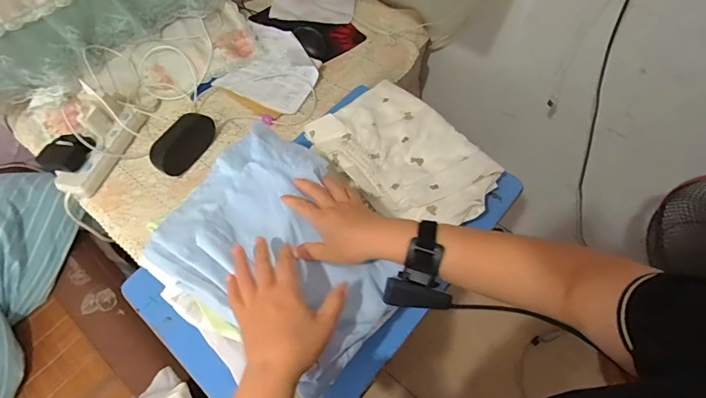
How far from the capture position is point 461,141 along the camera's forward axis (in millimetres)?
700

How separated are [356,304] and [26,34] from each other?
0.816 metres

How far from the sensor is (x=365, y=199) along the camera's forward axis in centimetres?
66.2

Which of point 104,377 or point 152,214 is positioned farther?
point 104,377

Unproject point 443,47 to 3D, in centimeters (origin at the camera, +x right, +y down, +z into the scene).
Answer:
(23.2, -38.8, 102.6)

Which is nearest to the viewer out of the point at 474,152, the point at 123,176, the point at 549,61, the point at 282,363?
the point at 282,363

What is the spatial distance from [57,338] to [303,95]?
818 millimetres

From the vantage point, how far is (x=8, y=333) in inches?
35.36

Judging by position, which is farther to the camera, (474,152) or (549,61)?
(549,61)

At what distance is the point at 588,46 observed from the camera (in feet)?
2.628

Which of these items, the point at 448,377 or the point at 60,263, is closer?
the point at 60,263

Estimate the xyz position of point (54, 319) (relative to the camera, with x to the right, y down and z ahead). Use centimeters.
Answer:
(-72.8, 29.3, 97.6)

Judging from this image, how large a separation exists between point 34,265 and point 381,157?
36.16 inches

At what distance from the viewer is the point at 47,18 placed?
763 mm

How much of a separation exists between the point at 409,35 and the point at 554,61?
329 mm

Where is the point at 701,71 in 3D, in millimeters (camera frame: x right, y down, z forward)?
(610, -223, 700)

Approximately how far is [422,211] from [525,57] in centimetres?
54.7

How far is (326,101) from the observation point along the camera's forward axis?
88.5 cm

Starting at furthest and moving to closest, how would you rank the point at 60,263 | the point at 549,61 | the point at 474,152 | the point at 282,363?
the point at 60,263
the point at 549,61
the point at 474,152
the point at 282,363

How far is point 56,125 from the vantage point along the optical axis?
82.9cm

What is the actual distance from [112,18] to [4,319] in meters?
0.710

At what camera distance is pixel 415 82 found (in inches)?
42.82

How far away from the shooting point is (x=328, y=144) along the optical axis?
2.237 feet
